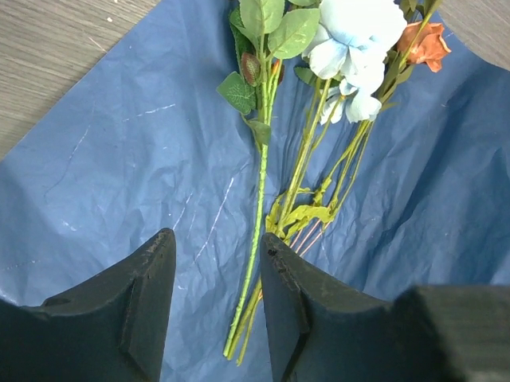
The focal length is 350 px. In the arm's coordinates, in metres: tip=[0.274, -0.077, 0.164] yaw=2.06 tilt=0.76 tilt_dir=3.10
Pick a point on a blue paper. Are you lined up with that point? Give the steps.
Blue paper: pixel (133, 163)
Spot straight below the gripper: (139, 175)
Gap right in the picture ≈ -0.004 m
Gap up in the picture ≈ 0.010 m
Picture right, in the arm's axes = (cos(yaw), sin(yaw)) = (cos(2.06), sin(2.06)) = (-0.470, 0.883)
Picture up, in the arm's axes = (-sin(yaw), cos(yaw)) = (-0.883, -0.470)
Move = gap right * picture right + gap up * picture up = -0.004 * (-0.470, 0.883) + 0.010 * (-0.883, -0.470) = (-0.007, -0.008) m
New position = tip + move = (0.274, -0.077) + (-0.007, -0.008) = (0.267, -0.085) m
Length of the move = sqrt((-0.007)^2 + (-0.008)^2) = 0.011 m
Lined up (within 0.02 m)? 0.011 < 0.02, so yes
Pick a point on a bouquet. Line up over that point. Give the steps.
Bouquet: pixel (361, 41)
Spot straight below the gripper: (139, 175)
Gap right in the picture ≈ 0.157 m
Gap up in the picture ≈ 0.103 m
Picture right, in the arm's axes = (cos(yaw), sin(yaw)) = (cos(2.06), sin(2.06)) = (-0.470, 0.883)
Picture up, in the arm's axes = (-sin(yaw), cos(yaw)) = (-0.883, -0.470)
Move = gap right * picture right + gap up * picture up = 0.157 * (-0.470, 0.883) + 0.103 * (-0.883, -0.470) = (-0.165, 0.090) m
New position = tip + move = (0.274, -0.077) + (-0.165, 0.090) = (0.109, 0.013) m
Length of the move = sqrt((-0.165)^2 + 0.090^2) = 0.188 m
Lined up before the move (within 0.02 m)? 0.188 >= 0.02, so no
